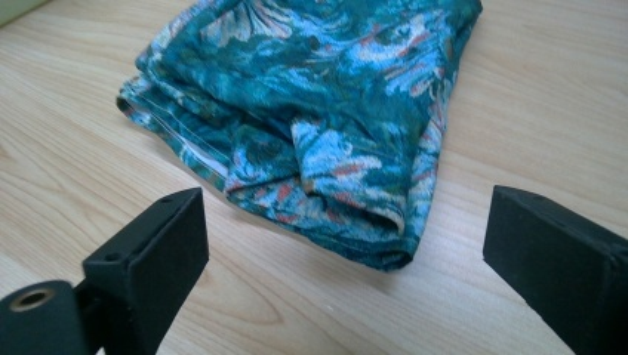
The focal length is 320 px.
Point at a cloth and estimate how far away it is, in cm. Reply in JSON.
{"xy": [301, 148], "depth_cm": 14.3}
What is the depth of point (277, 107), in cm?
15.8
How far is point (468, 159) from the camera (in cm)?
19.1
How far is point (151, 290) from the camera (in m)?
0.065
